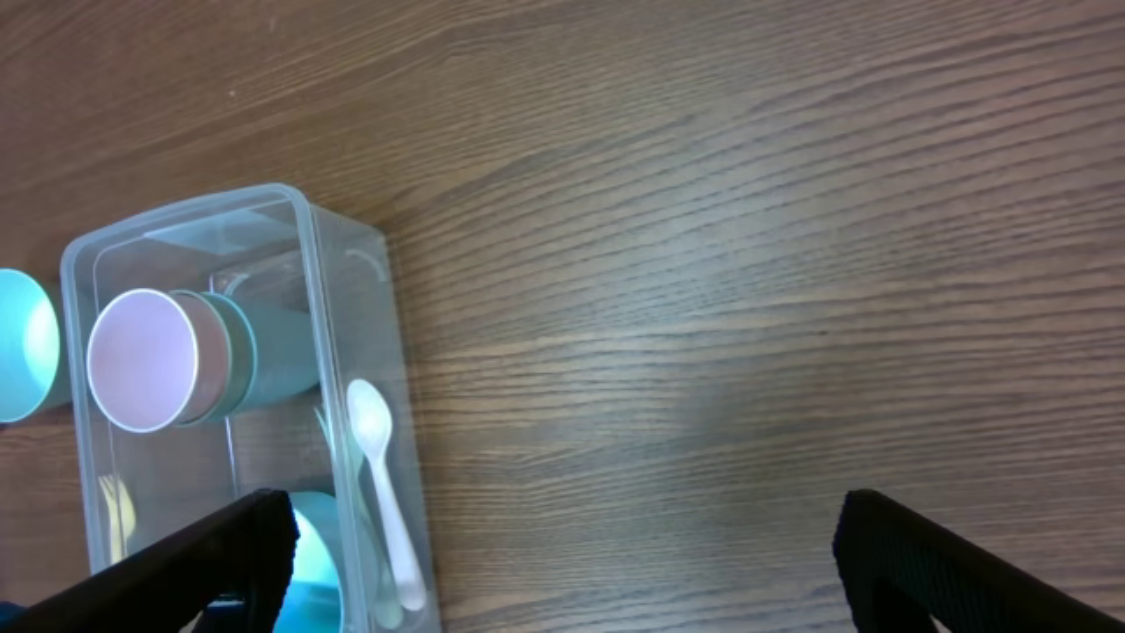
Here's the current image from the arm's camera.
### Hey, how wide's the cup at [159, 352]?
0.078 metres.

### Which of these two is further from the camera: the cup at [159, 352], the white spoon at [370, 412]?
The white spoon.

